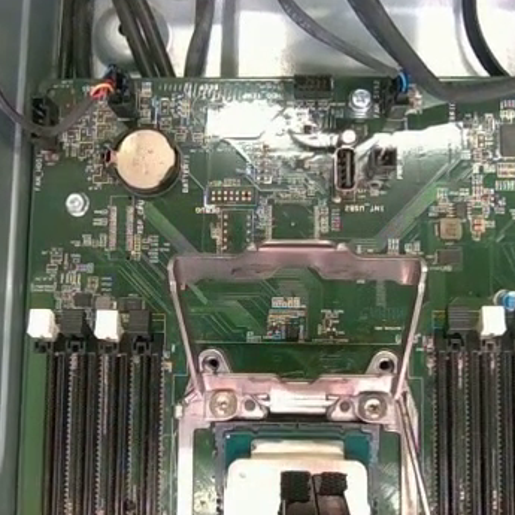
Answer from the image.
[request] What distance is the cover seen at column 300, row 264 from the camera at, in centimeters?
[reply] 19.1 centimeters
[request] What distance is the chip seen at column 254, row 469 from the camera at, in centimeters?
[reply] 18.0 centimeters
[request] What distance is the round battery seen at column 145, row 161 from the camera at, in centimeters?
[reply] 19.2 centimeters
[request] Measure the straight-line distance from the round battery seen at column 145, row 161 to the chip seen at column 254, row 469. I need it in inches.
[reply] 4.0 inches
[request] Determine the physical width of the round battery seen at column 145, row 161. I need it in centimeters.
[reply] 1.9 centimeters
